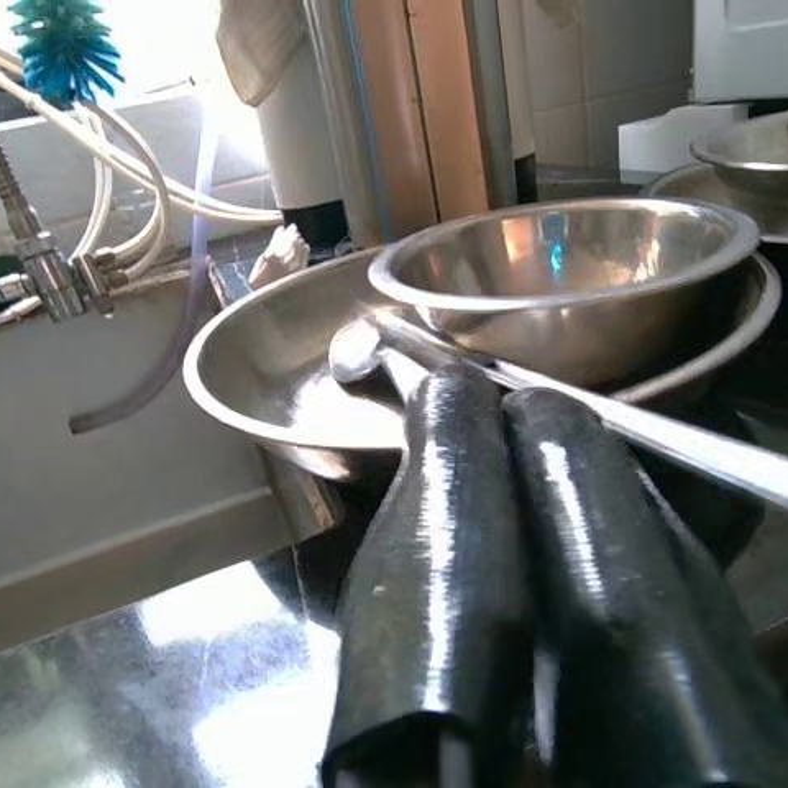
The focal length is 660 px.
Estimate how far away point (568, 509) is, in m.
0.067
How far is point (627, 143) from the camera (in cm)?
61.2
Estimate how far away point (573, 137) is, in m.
0.694
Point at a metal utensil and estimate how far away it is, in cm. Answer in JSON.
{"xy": [513, 278], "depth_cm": 26.0}
